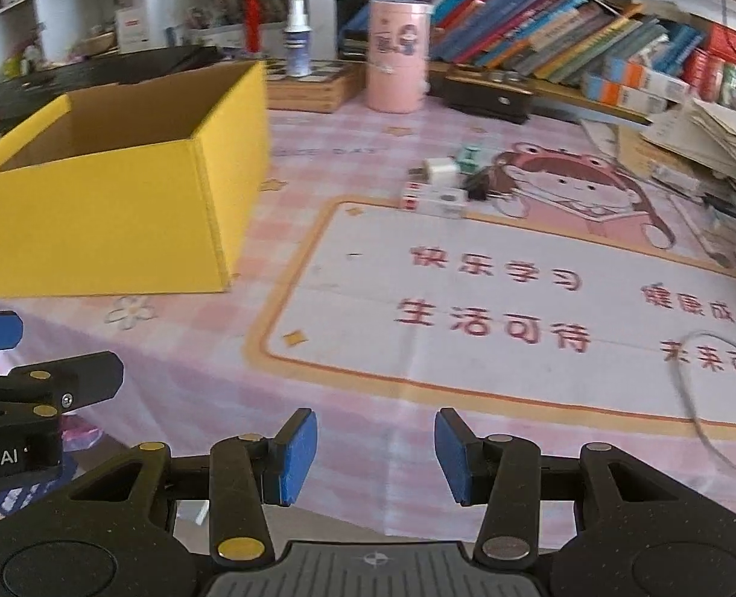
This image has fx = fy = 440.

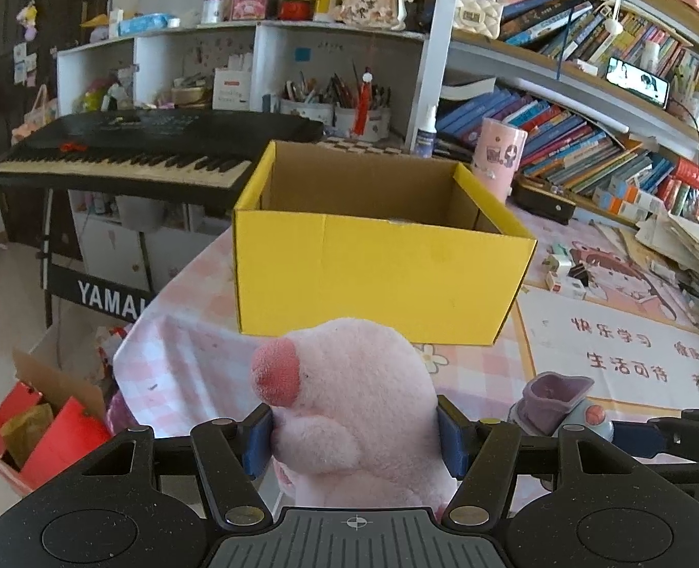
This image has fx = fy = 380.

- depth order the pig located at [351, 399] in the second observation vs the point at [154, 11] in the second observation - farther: the point at [154, 11] in the second observation
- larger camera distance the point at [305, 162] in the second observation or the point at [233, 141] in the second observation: the point at [233, 141] in the second observation
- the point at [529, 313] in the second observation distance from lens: 40.4 cm
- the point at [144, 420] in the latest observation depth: 40.4 cm
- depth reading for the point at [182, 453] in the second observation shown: 8.3 cm
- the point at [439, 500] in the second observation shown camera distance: 10.5 cm
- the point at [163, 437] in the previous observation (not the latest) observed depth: 34.9 cm
